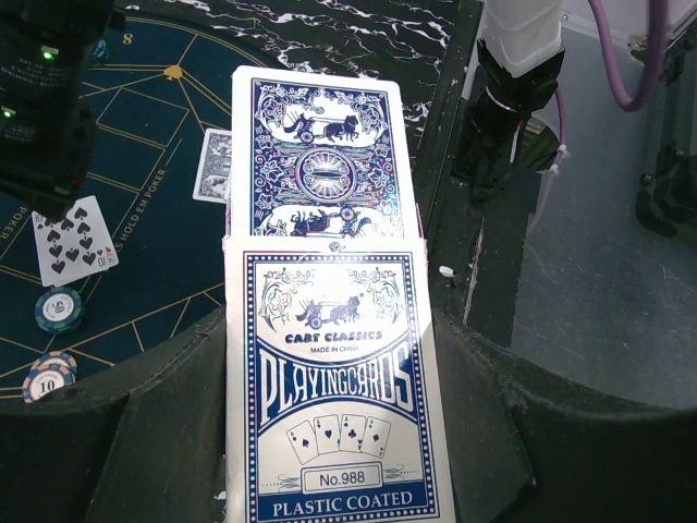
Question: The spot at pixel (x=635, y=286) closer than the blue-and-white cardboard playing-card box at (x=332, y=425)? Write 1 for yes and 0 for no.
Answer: 0

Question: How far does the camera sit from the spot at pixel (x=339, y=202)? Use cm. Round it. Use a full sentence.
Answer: Looking through the camera, the spot at pixel (x=339, y=202) is about 15 centimetres away.

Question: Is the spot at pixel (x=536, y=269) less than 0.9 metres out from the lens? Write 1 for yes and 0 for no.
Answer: 1

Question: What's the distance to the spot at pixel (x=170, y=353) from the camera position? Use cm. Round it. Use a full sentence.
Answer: The spot at pixel (x=170, y=353) lies at roughly 10 centimetres from the camera.

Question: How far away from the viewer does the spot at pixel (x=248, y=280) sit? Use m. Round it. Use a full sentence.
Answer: The spot at pixel (x=248, y=280) sits 0.13 metres from the camera.

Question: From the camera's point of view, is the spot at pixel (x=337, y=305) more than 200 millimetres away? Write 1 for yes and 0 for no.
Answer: 0

